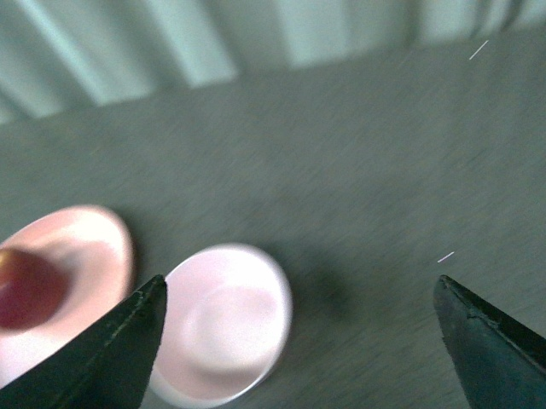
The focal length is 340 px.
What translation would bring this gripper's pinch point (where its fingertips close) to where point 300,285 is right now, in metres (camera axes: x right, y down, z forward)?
(0.017, 0.047, 0.207)

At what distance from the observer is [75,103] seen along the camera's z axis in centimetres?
64.6

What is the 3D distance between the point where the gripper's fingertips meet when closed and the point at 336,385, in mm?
192

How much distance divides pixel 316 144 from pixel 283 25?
19.2cm

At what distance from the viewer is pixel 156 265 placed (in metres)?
0.365

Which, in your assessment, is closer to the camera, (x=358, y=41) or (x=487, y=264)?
(x=487, y=264)

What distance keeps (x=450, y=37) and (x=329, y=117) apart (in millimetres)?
205

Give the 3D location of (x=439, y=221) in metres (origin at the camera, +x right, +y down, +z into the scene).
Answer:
(0.152, 0.011, 0.309)

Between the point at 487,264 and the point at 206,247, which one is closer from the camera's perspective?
the point at 487,264

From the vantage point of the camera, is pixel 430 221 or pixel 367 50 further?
pixel 367 50

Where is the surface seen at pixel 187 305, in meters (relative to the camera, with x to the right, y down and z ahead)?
(-0.078, 0.088, 0.309)

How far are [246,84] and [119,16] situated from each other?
208mm

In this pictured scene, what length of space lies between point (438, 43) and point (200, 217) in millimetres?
401

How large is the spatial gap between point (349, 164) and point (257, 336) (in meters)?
0.208

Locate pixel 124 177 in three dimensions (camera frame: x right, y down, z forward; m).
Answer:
(-0.209, -0.043, 0.474)

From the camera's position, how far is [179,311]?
0.304m

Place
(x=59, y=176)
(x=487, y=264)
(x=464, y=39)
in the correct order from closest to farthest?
(x=487, y=264), (x=464, y=39), (x=59, y=176)

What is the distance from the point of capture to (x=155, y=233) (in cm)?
39.5

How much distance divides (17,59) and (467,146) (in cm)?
69.5

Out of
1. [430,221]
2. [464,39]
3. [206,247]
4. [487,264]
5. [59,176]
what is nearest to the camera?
[487,264]

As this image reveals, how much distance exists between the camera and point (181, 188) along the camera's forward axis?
0.429 meters

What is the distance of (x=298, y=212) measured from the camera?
35.7 cm

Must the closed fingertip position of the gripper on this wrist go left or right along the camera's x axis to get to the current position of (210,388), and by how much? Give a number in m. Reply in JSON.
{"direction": "left", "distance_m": 0.058}

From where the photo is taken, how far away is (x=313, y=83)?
0.490 metres

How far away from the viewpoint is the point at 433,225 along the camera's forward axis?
12.13 inches

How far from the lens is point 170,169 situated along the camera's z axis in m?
0.458

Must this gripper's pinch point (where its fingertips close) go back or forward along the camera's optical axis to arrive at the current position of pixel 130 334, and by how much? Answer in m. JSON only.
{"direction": "back", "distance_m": 0.023}
